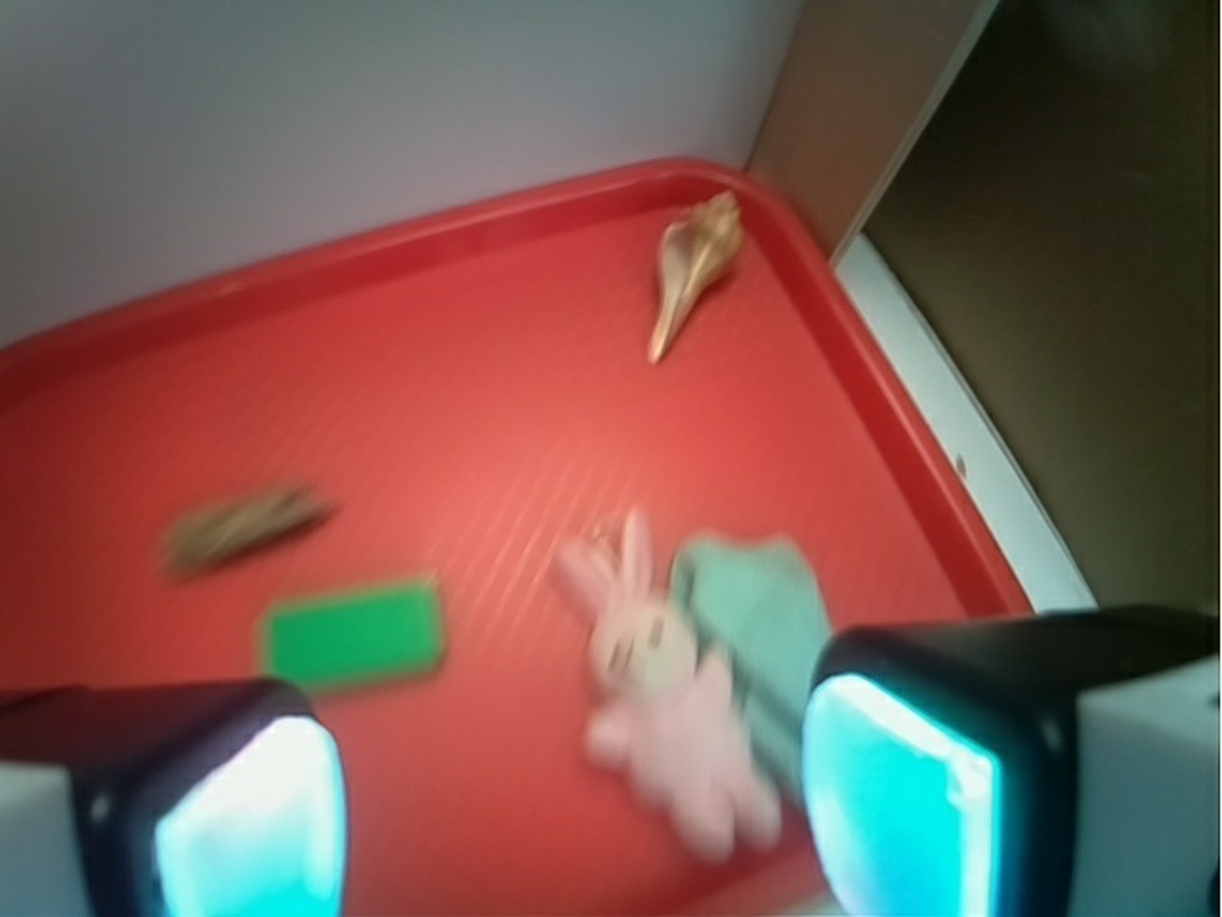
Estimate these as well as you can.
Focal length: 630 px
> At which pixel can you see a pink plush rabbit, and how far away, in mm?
(661, 698), 212mm
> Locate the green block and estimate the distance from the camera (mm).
(356, 633), 228mm
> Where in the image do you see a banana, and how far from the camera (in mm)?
I don't see a banana.
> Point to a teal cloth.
(766, 614)
